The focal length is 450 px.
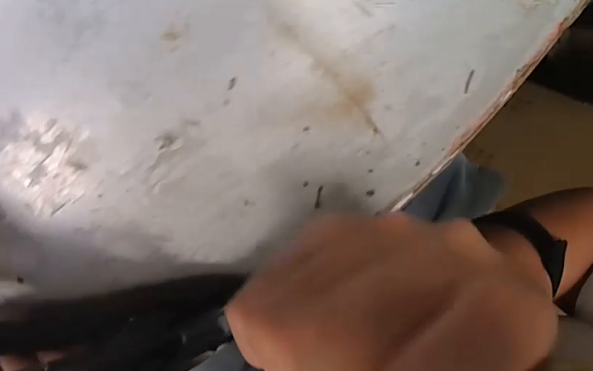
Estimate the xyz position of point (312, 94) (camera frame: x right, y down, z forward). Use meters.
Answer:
(0.007, -0.036, 0.176)

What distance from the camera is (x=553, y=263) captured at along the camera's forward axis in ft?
0.777

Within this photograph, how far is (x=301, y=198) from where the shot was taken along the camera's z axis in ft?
0.644

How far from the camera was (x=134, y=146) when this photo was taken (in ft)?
0.552

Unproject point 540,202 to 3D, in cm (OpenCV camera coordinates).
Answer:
(16.4, 2.0, 27.0)

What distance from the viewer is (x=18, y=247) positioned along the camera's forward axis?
0.176 metres

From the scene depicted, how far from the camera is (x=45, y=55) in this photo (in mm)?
144

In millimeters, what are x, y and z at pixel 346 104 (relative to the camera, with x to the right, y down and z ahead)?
(21, -33, 181)

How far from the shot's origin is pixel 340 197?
0.201m

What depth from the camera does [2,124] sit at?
0.150 m

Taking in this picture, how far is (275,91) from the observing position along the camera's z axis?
172mm

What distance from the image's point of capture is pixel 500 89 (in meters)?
0.200
